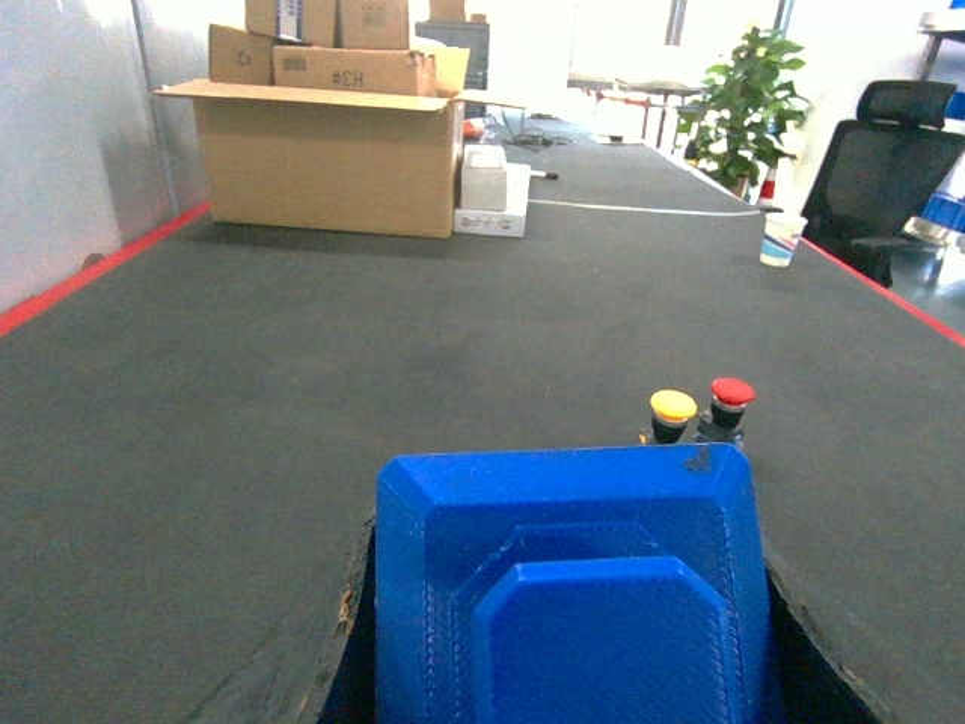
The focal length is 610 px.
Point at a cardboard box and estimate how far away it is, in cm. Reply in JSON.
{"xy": [329, 68], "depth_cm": 105.8}
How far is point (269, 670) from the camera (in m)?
0.06
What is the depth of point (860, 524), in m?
0.53
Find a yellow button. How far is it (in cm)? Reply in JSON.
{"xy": [674, 406], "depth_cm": 52.4}
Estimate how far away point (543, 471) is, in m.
0.07
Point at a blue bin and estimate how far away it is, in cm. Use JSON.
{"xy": [561, 587], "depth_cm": 6.2}
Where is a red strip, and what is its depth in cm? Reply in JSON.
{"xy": [45, 300], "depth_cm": 82.9}
